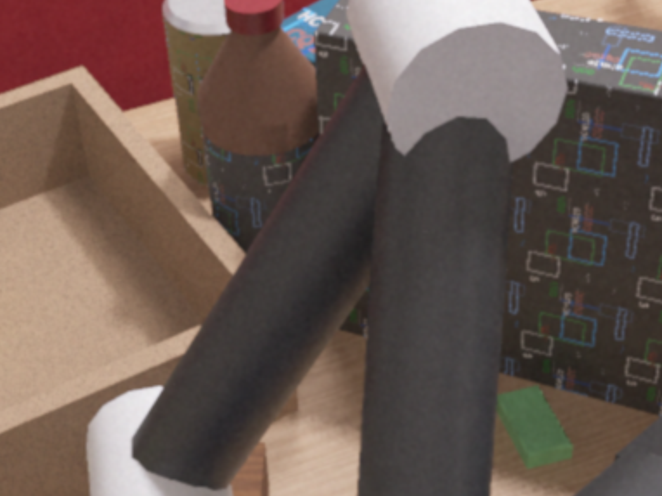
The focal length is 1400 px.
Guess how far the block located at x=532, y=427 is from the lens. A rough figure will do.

71 cm

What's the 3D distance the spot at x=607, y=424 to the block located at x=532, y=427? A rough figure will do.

4 cm

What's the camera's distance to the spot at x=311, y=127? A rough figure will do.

73 cm

